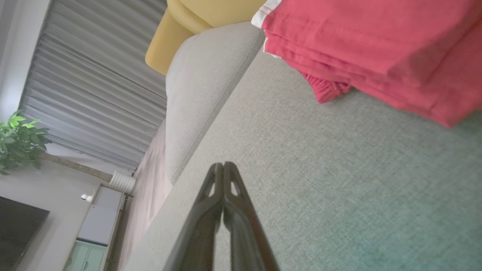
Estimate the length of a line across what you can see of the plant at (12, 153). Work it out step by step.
True size ≈ 76.3 cm
Edge pixels: (3, 174), (28, 120)
Size in pixels = sqrt((28 - 3)^2 + (174 - 120)^2) = 60 px
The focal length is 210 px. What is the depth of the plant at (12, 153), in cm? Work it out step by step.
Distance = focal length * true size / size in pixels = 210 * 76.3 / 60 = 267.1 cm
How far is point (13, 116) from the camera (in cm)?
279.7
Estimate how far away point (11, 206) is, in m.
2.27
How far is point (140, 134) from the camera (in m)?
3.81
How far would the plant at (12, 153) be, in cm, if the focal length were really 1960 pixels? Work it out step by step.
Distance = focal length * true size / size in pixels = 1960 * 76.3 / 60 = 2492.5 cm
